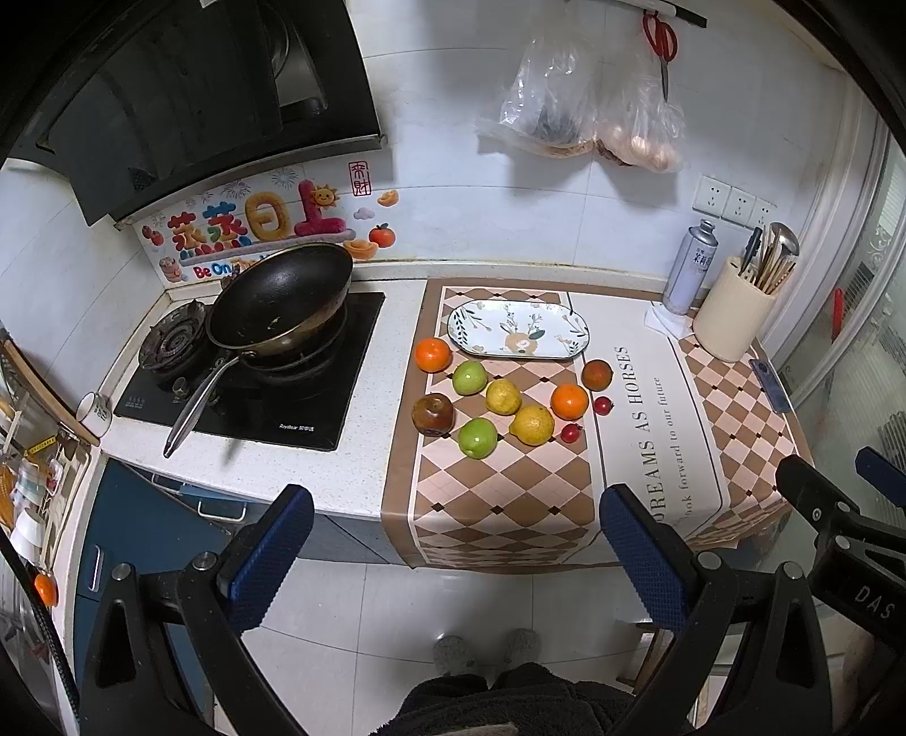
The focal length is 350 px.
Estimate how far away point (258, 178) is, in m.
0.598
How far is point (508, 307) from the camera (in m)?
0.714
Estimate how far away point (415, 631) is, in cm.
95.7
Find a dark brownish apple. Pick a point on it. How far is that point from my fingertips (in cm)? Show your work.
Where the fingertips would meet: at (455, 474), depth ≈ 13.1 cm
Dark brownish apple: at (434, 415), depth ≈ 51.9 cm
Ahead = object depth - fingertip depth = 51.9 - 13.1 = 38.8 cm
Right of the fingertips ≈ -3.2 cm
Down from the fingertips ≈ 1.1 cm
Total distance = √(ahead² + right² + down²) = √(38.8² + (-3.2)² + 1.1²) = 38.9 cm
